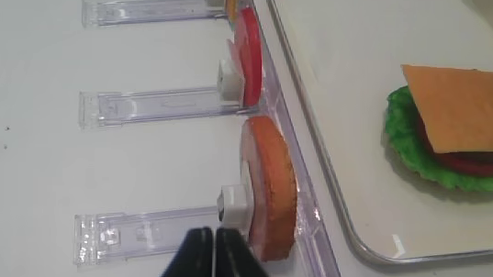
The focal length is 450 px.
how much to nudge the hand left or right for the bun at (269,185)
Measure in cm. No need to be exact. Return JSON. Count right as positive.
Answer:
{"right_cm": 3}
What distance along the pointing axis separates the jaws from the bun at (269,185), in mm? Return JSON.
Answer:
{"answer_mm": 129}
